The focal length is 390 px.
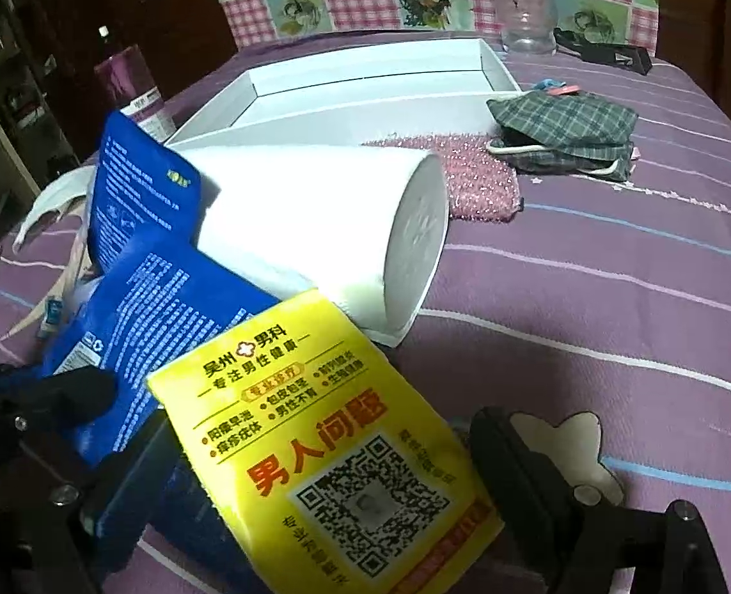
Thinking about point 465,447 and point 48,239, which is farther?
point 48,239

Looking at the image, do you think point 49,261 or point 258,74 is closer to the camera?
point 49,261

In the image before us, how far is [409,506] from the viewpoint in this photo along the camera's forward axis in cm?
9.3

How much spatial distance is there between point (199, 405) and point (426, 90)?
13.47 inches

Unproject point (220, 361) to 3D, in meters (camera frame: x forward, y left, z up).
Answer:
(0.110, 0.042, -0.019)

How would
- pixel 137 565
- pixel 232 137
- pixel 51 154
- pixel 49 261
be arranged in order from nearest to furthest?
1. pixel 137 565
2. pixel 232 137
3. pixel 49 261
4. pixel 51 154

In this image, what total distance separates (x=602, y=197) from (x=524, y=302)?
10.0 cm

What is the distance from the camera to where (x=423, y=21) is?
527 mm

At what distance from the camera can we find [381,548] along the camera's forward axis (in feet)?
0.277

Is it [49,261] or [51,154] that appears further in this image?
[51,154]

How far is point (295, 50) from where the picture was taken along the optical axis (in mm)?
603

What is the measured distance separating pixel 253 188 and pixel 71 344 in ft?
0.321

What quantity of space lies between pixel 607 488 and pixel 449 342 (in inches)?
3.25

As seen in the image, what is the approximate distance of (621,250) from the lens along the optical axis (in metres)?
0.166

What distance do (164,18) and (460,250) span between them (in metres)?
0.945

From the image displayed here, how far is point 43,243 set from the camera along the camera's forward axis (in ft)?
1.004

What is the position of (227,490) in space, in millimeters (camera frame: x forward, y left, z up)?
(89, 35, -50)

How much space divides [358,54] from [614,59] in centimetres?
32.2

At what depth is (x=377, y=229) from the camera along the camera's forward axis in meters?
0.119

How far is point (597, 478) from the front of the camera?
10.3cm

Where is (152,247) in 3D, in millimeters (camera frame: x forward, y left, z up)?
(149, 90, 22)

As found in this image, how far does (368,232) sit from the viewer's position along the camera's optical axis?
12.0cm

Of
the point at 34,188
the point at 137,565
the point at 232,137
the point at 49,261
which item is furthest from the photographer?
the point at 34,188
